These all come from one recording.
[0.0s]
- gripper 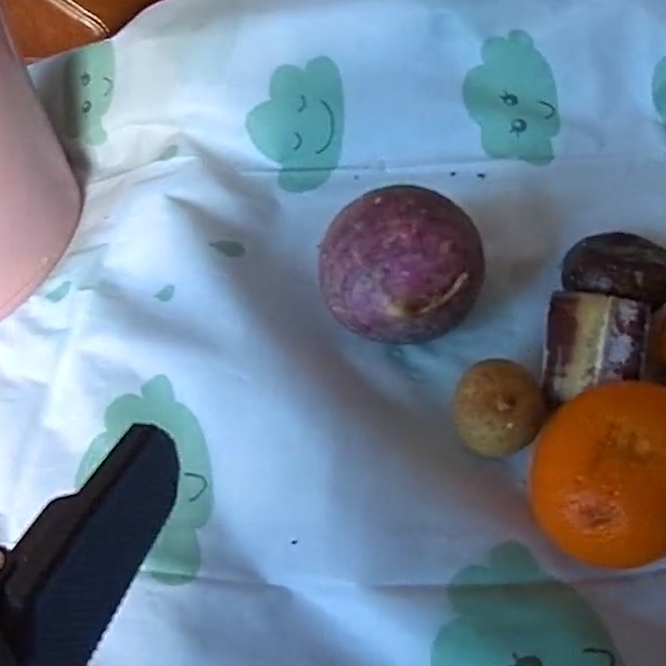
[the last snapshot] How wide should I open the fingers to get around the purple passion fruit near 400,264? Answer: approximately 5.0 centimetres
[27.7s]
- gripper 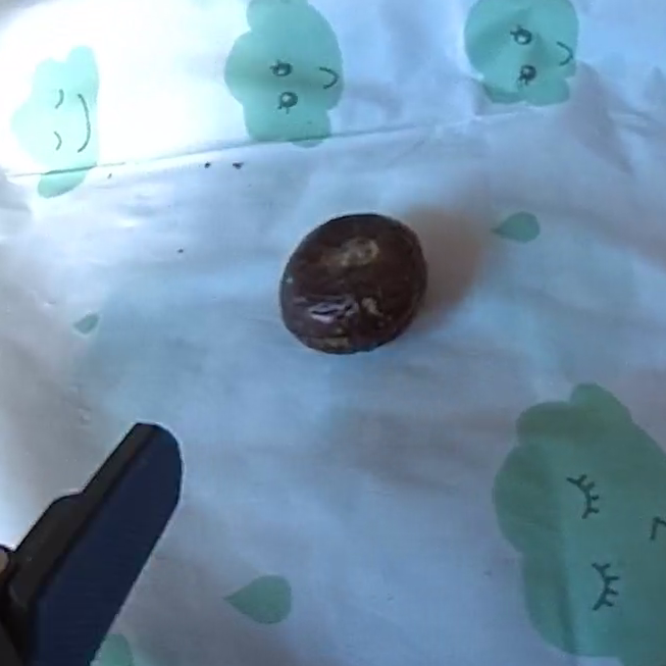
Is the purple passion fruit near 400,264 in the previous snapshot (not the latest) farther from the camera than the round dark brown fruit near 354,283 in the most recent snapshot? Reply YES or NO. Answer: YES
